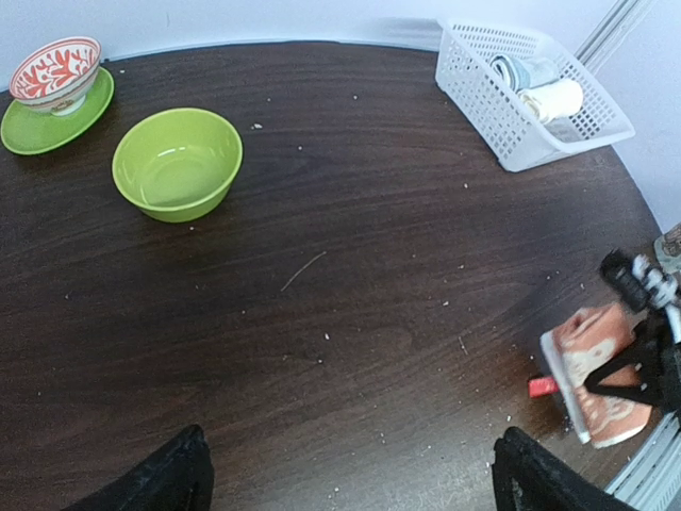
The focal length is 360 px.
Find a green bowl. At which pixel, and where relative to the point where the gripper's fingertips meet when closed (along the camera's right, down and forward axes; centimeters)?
[178, 163], offset (-16.4, -15.1, 21.2)

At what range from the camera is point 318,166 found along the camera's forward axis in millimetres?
362

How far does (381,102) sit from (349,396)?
1.170 feet

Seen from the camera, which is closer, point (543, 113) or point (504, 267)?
point (504, 267)

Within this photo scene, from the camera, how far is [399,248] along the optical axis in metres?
0.35

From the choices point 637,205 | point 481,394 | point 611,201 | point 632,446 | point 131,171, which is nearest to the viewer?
point 131,171

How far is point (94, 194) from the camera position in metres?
0.28

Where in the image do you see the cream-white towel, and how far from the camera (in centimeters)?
(553, 100), 47.5 centimeters

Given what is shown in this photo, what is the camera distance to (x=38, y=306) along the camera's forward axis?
228mm

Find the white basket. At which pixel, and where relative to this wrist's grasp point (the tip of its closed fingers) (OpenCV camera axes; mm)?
(484,106), offset (175, -260, 320)

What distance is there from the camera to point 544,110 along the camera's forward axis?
1.535ft

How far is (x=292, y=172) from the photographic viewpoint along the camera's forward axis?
350mm

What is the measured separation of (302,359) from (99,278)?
0.19 meters

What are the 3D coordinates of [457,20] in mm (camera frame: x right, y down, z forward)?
(153, -349, 411)

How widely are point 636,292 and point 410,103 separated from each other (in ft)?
1.19

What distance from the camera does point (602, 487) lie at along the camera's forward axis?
0.30 metres

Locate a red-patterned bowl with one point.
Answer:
(55, 70)

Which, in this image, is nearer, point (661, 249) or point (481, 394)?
point (481, 394)

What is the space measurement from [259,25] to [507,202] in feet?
1.40

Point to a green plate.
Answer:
[43, 126]

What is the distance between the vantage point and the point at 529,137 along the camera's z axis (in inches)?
14.44

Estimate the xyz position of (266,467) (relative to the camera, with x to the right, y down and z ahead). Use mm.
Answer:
(-63, 152, 237)
